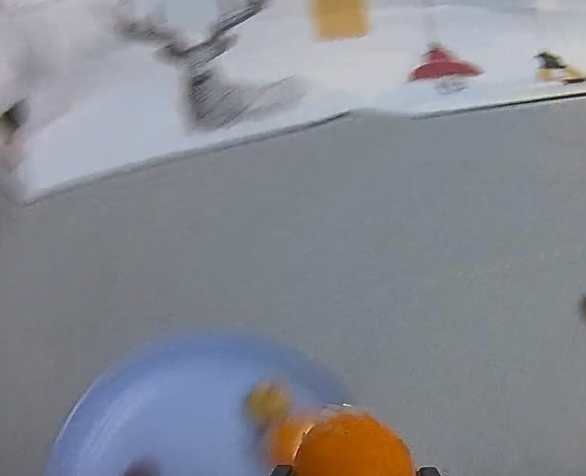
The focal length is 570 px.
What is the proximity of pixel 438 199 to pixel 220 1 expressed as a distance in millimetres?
316

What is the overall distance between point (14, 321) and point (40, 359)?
0.045m

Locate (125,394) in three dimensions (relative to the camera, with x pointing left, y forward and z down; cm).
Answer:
(11.1, 35.2, 9.8)

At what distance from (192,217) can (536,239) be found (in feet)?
0.938

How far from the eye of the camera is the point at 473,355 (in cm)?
37.3

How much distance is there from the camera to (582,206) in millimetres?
463

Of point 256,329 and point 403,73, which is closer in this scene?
point 256,329

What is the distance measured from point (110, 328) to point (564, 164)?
1.394 ft

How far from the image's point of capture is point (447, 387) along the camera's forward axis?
0.359 meters

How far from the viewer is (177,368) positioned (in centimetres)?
36.4

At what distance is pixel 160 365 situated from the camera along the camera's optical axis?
362 millimetres

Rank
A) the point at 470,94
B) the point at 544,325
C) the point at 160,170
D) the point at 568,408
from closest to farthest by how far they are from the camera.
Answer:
the point at 568,408, the point at 544,325, the point at 160,170, the point at 470,94

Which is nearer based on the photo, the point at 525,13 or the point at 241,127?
the point at 241,127

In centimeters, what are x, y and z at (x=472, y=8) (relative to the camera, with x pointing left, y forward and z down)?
(-19.7, 60.3, -27.4)

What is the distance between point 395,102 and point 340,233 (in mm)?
188

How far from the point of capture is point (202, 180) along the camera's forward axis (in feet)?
1.669

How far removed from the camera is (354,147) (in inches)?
20.54

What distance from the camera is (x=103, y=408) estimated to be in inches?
13.51

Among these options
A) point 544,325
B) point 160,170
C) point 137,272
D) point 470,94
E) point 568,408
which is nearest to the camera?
point 568,408

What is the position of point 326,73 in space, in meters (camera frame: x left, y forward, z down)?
(-0.032, 0.590, -0.176)

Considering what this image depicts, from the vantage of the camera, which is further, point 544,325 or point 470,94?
point 470,94

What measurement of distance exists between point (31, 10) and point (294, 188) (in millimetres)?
334

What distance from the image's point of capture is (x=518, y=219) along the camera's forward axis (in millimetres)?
455
